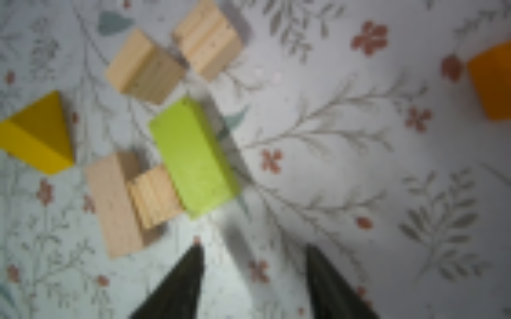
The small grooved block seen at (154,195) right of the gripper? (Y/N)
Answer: N
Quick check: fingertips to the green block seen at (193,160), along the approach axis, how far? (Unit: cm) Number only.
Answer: 2.6
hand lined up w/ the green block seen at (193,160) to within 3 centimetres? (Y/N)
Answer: N
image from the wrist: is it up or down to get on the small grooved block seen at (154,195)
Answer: up
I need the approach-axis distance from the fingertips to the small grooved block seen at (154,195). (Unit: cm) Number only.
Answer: 2.3
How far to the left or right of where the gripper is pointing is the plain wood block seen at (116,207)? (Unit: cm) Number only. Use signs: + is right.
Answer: -8.6
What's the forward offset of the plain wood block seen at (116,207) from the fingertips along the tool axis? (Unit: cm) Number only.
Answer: 2.6
